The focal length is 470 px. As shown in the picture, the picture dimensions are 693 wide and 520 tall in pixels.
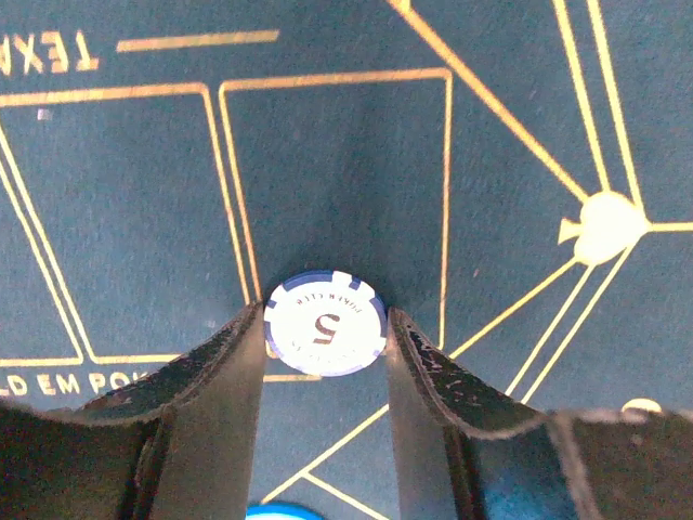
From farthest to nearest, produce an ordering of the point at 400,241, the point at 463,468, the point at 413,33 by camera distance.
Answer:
the point at 400,241 → the point at 413,33 → the point at 463,468

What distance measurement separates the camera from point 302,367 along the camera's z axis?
156 millimetres

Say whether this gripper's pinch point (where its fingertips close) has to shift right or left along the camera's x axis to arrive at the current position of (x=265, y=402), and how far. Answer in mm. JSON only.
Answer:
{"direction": "left", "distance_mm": 24}

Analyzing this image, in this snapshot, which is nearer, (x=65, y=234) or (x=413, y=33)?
(x=413, y=33)

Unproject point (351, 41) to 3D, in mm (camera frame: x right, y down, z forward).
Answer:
(1, -54, 115)

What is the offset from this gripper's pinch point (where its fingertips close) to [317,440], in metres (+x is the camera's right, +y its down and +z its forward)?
(-0.006, 0.052, 0.032)

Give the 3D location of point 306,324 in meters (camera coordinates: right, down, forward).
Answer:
(-0.012, 0.020, 0.148)

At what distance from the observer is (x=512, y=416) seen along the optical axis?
7.1 centimetres

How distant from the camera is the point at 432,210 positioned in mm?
135

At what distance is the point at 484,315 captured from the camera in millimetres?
152

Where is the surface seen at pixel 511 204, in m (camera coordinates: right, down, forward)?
(0.047, -0.016, 0.133)

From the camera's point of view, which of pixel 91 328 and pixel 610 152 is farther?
pixel 91 328

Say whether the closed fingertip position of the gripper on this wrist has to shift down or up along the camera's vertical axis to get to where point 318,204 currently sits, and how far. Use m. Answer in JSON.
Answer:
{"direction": "up", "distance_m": 0.034}

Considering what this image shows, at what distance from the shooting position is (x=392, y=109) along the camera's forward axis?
0.401 ft

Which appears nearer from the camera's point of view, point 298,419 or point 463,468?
point 463,468

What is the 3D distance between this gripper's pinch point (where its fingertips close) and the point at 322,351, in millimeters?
12

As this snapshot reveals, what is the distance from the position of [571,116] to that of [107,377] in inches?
6.80

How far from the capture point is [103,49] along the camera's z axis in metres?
0.117

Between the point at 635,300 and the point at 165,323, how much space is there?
153mm

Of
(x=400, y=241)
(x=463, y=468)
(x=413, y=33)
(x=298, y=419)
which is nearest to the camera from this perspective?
(x=463, y=468)

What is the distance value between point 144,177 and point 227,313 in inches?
1.97

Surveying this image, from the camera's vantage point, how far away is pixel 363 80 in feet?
0.391

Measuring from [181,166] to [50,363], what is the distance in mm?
94

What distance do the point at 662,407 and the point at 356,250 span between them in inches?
5.04

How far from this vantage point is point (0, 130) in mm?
127

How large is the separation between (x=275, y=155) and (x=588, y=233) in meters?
0.094

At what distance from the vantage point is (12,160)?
0.131 metres
